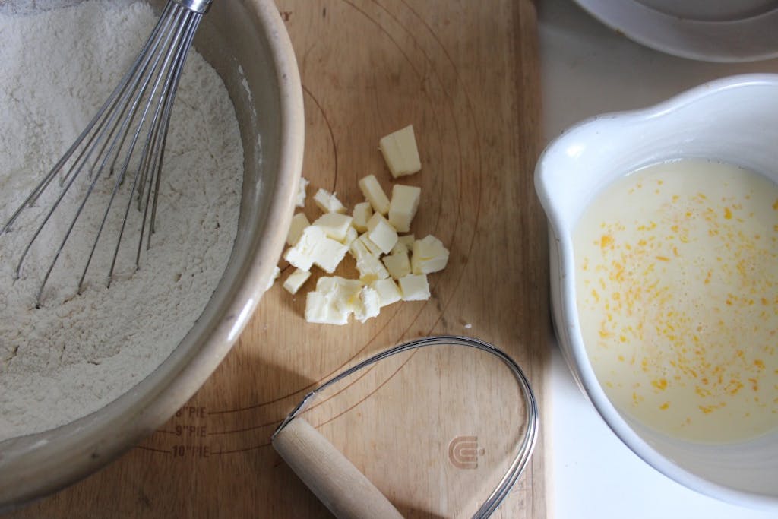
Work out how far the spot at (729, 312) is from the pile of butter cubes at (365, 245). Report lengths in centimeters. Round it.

21 centimeters.

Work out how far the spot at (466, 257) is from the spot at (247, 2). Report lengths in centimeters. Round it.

18 centimeters.

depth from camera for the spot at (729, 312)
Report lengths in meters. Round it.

0.51 meters.

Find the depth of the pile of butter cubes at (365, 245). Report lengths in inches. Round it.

20 inches.

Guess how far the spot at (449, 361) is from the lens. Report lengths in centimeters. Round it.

49 centimeters.

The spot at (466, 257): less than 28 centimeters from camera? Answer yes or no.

No.

